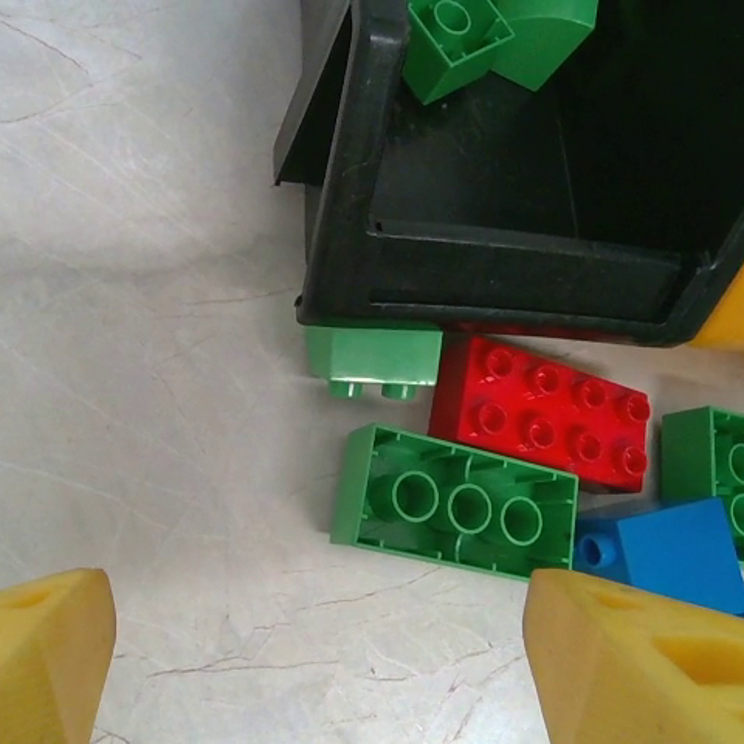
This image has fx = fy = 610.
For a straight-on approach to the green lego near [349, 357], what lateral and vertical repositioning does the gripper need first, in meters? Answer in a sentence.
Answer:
Go 0.008 meters to the right and 0.007 meters up.
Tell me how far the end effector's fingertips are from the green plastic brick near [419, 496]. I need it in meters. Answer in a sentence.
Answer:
The gap is 0.074 meters.
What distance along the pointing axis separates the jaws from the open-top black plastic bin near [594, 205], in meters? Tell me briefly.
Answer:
0.142 meters ahead.
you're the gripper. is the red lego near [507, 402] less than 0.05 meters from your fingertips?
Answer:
no
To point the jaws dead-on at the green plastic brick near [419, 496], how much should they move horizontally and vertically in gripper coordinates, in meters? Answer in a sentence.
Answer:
In the end effector's frame, pointing the fingers straight at the green plastic brick near [419, 496] calls for a shift of 0.027 meters to the right and 0.028 meters down.
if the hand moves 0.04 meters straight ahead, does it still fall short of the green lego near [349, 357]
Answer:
yes
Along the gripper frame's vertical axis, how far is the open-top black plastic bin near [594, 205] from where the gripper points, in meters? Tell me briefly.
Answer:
Approximately 0.034 meters up.
